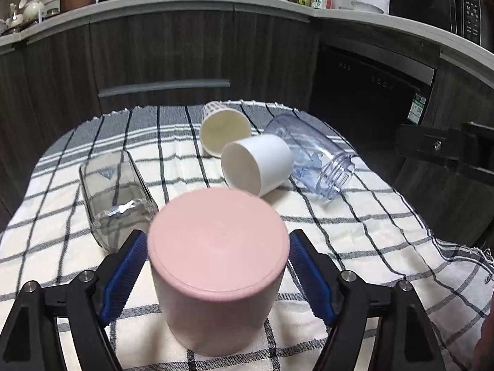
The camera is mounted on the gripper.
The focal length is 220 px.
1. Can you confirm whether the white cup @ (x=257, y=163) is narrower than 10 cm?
yes
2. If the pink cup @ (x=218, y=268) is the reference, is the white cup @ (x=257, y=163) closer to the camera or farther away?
farther
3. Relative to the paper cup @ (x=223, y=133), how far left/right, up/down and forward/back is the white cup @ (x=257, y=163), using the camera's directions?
right: 3 cm, down: 5 cm and back: 9 cm
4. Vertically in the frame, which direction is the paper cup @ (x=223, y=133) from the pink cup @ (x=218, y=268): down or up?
up
